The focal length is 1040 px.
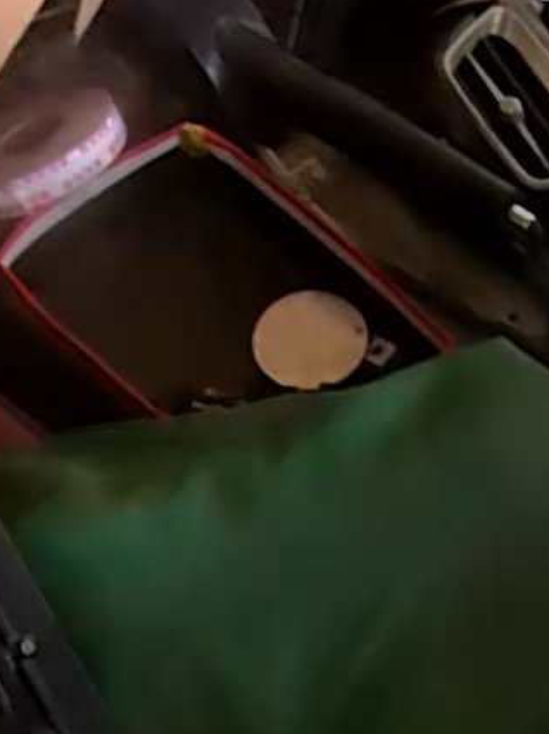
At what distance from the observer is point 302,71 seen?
55.9 centimetres

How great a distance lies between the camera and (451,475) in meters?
0.308

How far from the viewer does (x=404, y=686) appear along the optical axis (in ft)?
1.002

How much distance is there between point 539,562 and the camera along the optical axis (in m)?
0.301

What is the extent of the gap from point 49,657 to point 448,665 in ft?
0.381

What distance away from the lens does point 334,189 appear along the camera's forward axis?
651 mm

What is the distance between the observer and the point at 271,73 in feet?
1.846

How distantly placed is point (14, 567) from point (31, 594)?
1.0 centimetres

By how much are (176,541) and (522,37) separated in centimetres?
45.1

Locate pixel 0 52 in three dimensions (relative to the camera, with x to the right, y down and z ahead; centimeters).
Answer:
(-12.9, -14.9, 51.3)

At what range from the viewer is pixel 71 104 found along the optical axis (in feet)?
1.927

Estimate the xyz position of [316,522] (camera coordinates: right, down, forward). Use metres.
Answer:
(0.013, 0.047, 0.310)

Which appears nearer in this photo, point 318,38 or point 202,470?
point 202,470

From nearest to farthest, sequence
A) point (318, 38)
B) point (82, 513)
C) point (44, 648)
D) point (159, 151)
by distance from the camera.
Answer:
1. point (44, 648)
2. point (82, 513)
3. point (159, 151)
4. point (318, 38)

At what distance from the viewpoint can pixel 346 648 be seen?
0.305 m

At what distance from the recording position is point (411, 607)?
0.304 metres

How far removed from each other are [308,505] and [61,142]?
31.5cm

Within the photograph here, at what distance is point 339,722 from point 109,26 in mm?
486

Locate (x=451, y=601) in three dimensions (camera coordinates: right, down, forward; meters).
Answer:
(0.052, 0.069, 0.303)

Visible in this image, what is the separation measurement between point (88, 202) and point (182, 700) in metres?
0.347

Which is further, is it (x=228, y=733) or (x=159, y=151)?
(x=159, y=151)

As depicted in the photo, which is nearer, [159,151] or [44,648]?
[44,648]

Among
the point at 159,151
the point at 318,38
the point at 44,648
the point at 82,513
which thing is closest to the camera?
the point at 44,648
